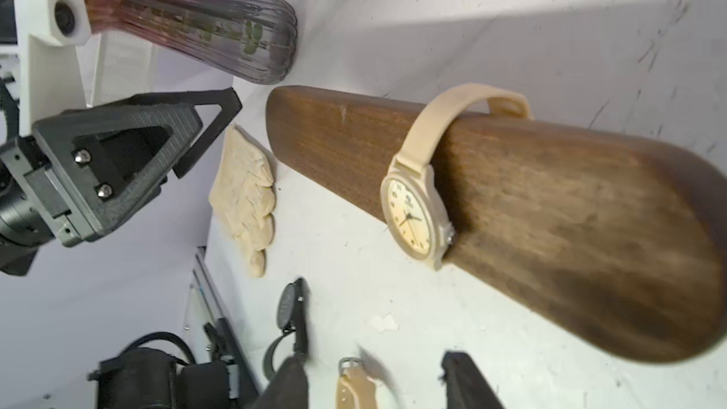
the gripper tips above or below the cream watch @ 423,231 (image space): below
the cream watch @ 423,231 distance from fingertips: 4.9 centimetres
